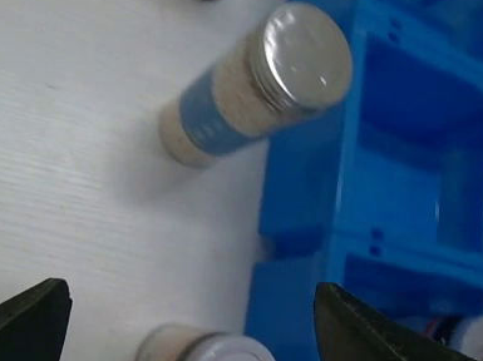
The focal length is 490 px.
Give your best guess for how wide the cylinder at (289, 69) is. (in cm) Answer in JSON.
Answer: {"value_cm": 5.3}
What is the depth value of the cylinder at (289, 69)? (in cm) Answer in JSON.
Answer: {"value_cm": 25.1}
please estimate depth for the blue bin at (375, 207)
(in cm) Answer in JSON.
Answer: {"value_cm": 46.3}
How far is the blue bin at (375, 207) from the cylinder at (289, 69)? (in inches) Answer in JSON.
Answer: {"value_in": 9.8}
